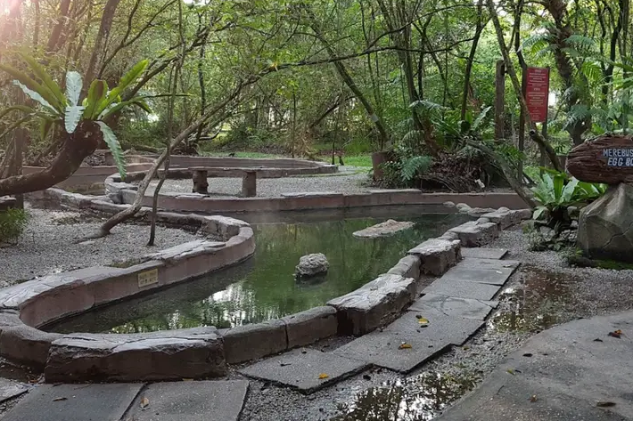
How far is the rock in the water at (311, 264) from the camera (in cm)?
576.6
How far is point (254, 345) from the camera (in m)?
3.49
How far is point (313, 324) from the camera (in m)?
3.78
